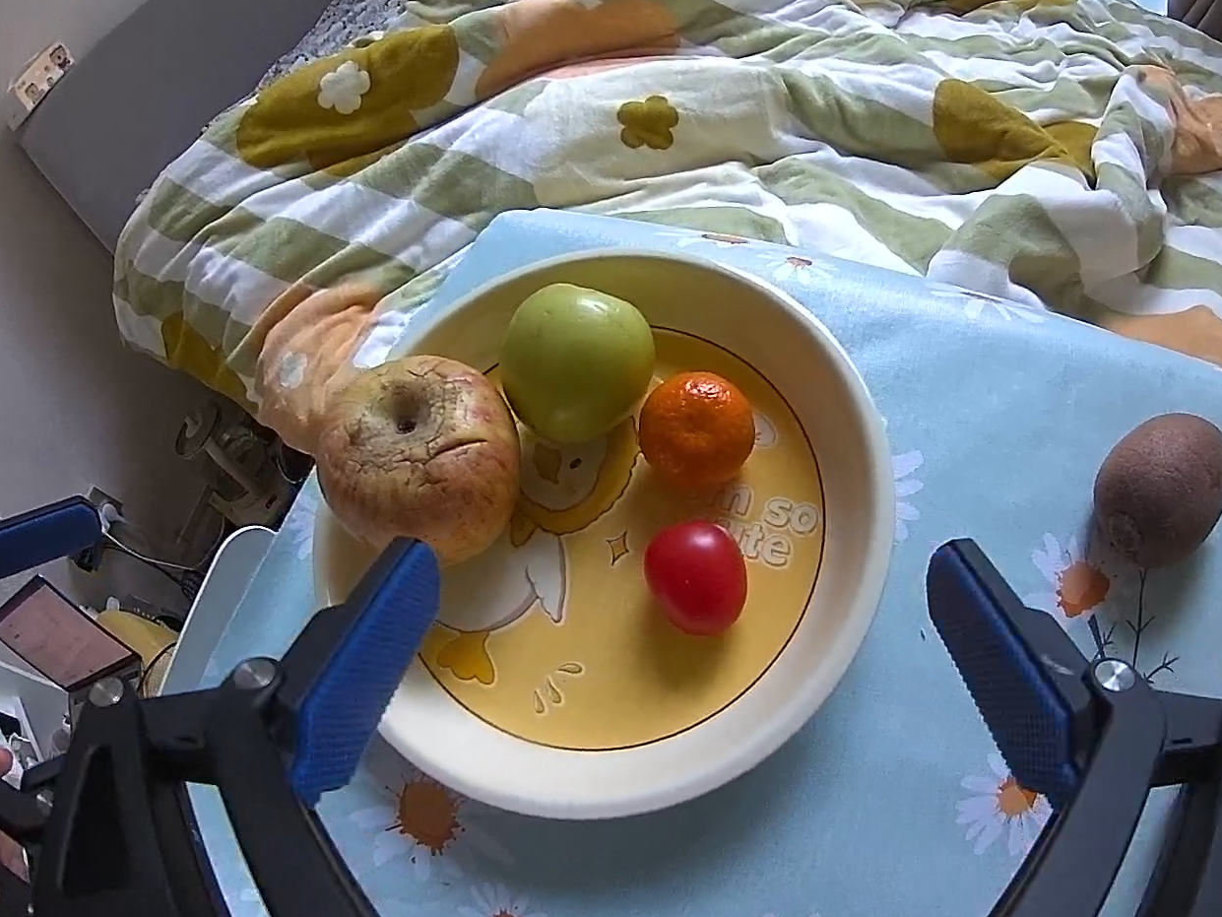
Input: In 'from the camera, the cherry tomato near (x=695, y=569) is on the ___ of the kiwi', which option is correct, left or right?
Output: Left
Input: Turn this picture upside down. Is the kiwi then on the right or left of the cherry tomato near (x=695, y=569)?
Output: Left
